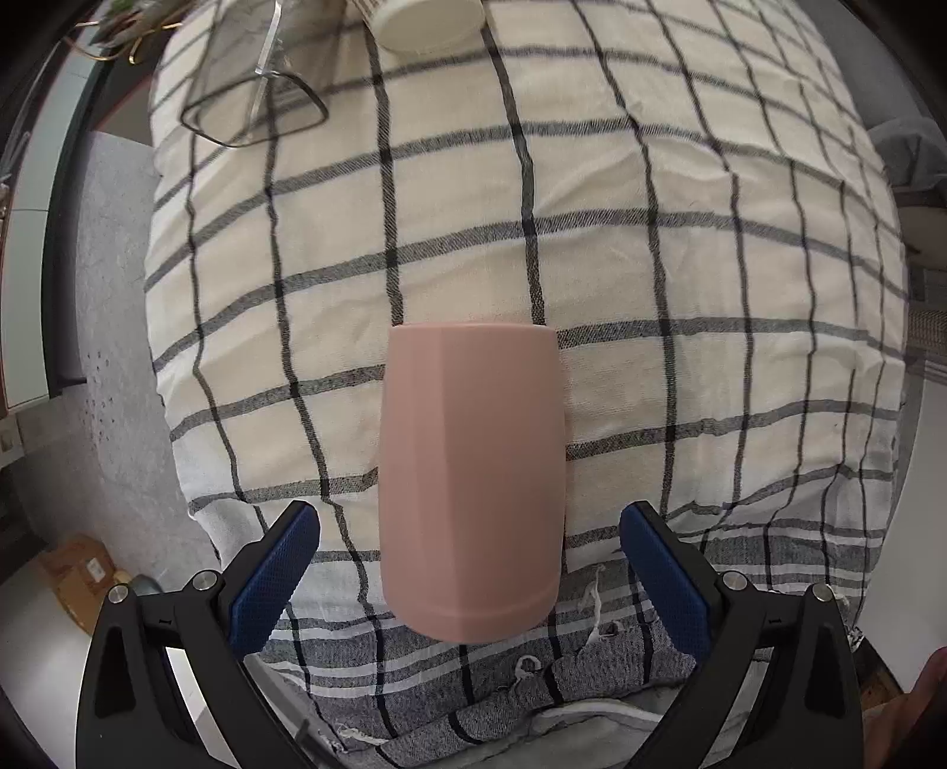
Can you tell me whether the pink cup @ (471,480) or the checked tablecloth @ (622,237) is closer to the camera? the pink cup
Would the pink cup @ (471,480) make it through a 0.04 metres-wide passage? no
